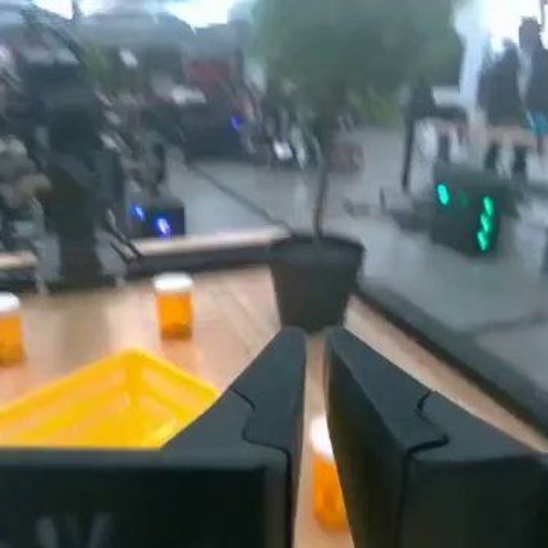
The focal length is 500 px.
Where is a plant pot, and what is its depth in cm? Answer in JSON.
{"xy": [315, 264], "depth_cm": 59.8}
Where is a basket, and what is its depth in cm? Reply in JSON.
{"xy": [127, 402], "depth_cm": 43.6}
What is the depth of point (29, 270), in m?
0.743
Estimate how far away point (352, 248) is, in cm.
63.2
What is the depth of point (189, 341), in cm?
58.8
